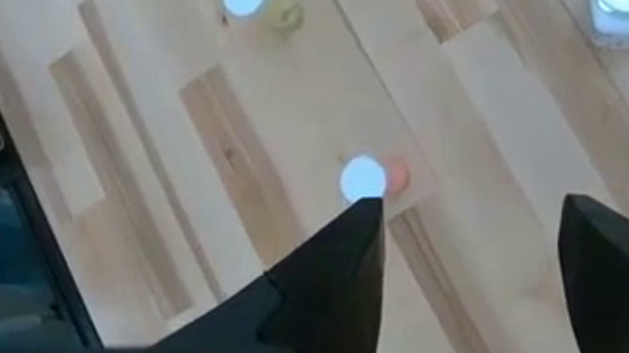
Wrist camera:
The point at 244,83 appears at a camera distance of 44.4 cm.
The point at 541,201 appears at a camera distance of 36.9 cm.
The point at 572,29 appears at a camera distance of 35.6 cm.
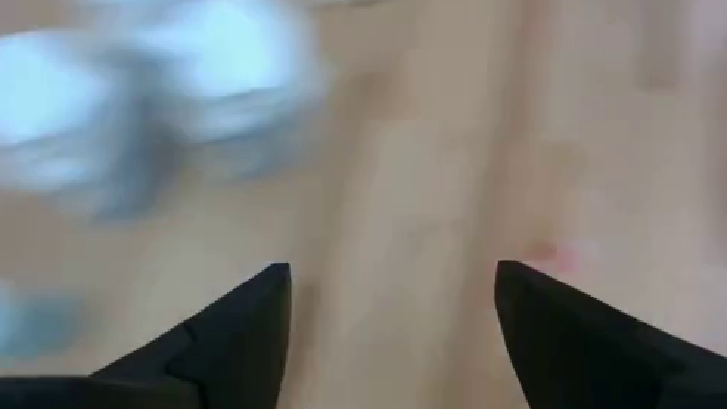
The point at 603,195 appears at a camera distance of 41.7 cm.
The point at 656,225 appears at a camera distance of 41.6 cm.
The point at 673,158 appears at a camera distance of 43.3 cm.
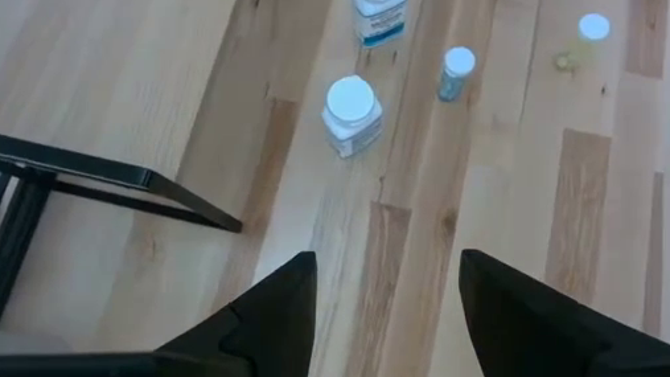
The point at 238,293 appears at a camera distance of 40.5 cm.
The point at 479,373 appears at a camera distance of 37.3 cm.
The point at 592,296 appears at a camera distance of 38.1 cm.
